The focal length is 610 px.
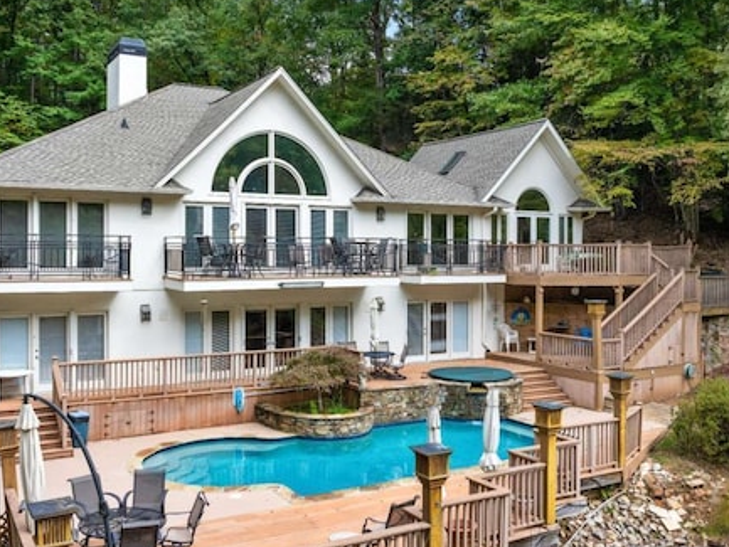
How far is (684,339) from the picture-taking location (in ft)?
59.5

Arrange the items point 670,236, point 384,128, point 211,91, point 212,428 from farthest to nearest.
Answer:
1. point 384,128
2. point 670,236
3. point 211,91
4. point 212,428

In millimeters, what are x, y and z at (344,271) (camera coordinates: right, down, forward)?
(-589, -56, 17361)

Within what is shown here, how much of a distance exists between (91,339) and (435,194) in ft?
36.9

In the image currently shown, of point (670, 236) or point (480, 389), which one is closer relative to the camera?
point (480, 389)

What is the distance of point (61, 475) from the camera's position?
10908 mm

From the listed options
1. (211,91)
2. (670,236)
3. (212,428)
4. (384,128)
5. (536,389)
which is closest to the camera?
(212,428)

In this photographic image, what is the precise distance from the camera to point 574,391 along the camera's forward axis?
56.0 feet

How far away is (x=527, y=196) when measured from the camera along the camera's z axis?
71.6 feet

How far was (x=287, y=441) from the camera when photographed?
1403cm

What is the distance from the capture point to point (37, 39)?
2926 centimetres

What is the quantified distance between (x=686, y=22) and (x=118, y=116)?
64.9 feet

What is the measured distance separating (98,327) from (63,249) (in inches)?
83.7

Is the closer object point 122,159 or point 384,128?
point 122,159

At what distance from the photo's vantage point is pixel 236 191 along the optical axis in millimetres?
16456

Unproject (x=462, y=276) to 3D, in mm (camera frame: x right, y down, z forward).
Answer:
(3031, 92, 19395)

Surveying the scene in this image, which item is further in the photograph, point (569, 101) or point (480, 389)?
point (569, 101)

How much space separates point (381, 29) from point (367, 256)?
19313mm

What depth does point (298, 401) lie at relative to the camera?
15.5 m

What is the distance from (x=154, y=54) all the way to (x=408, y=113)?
13353mm

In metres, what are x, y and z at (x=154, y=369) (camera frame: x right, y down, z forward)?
(-4.99, 2.27, 14.35)

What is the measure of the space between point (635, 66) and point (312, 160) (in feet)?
44.0

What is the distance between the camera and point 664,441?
13.6 meters
